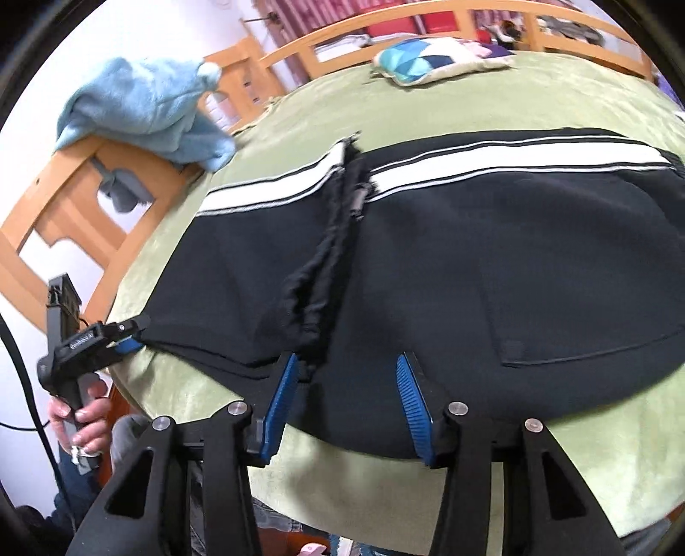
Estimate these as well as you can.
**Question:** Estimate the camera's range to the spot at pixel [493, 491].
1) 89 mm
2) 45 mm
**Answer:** 1) 89 mm

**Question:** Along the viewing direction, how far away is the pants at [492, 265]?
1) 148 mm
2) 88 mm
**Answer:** 1) 148 mm

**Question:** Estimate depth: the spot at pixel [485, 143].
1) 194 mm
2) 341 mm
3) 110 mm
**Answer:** 1) 194 mm

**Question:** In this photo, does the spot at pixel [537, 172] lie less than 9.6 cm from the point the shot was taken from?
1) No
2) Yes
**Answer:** 1) No

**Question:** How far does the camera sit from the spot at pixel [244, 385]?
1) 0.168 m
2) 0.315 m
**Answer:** 1) 0.168 m

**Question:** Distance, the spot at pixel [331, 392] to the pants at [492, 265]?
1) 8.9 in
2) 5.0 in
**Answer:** 2) 5.0 in

